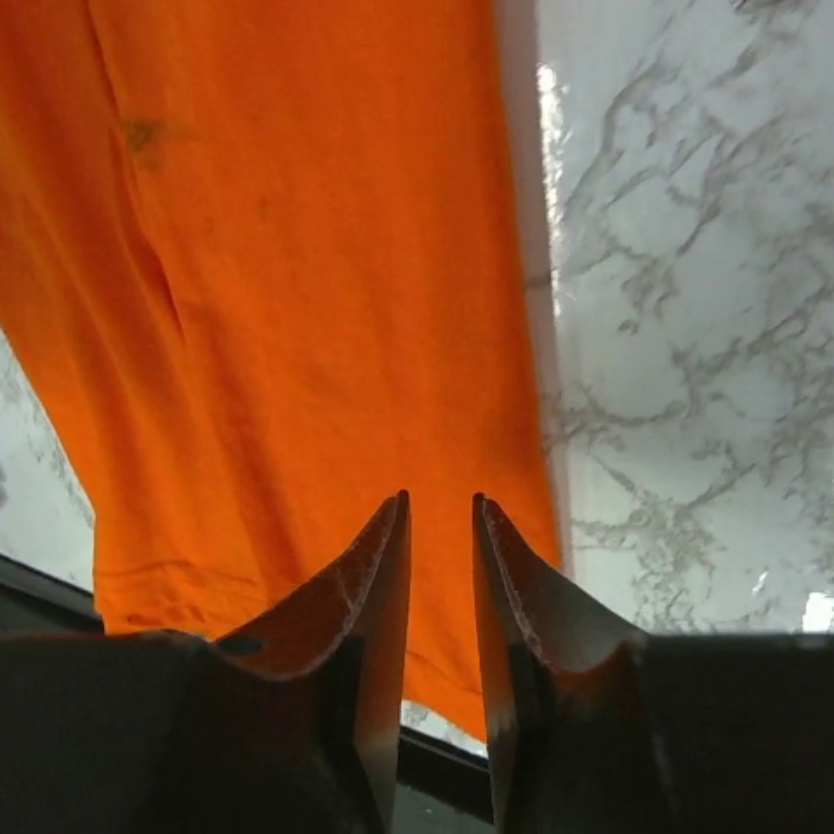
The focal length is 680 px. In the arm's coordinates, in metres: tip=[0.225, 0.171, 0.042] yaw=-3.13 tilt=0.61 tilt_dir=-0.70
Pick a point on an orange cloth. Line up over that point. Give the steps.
Orange cloth: pixel (233, 212)
Going straight down, the gripper lands at: (496, 451)
Error right in the picture ≈ -0.072 m
Error up in the picture ≈ 0.054 m
Picture right, in the arm's axes = (cos(yaw), sin(yaw)) = (cos(-3.13), sin(-3.13)) = (-1.000, -0.012)
Picture up, in the arm's axes = (-sin(yaw), cos(yaw)) = (0.012, -1.000)
Move = error right × picture right + error up × picture up = -0.072 × (-1.000, -0.012) + 0.054 × (0.012, -1.000) = (0.073, -0.053) m
Target = tip + move = (0.225, 0.171) + (0.073, -0.053) = (0.298, 0.118) m
Distance to move = √(0.073² + (-0.053)²) = 0.090 m
Lined up already (within 0.02 m)? 0.090 ≥ 0.02, so no
